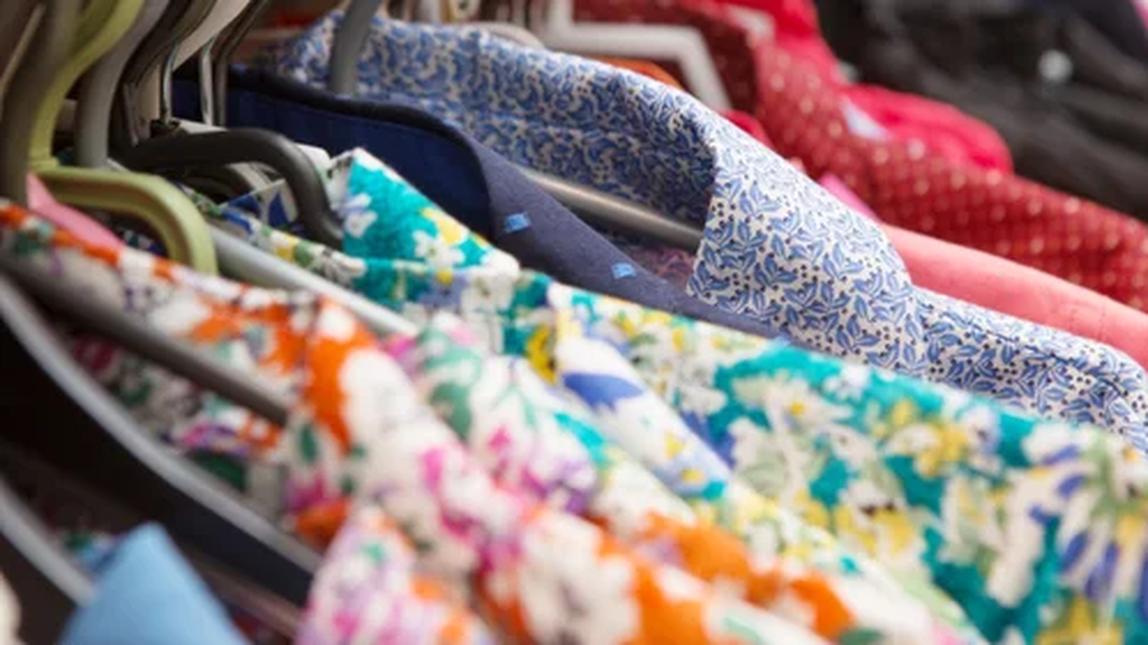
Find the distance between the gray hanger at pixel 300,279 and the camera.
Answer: approximately 0.612 m
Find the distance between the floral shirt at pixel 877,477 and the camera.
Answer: approximately 0.595 m
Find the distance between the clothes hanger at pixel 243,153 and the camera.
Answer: approximately 0.657 m
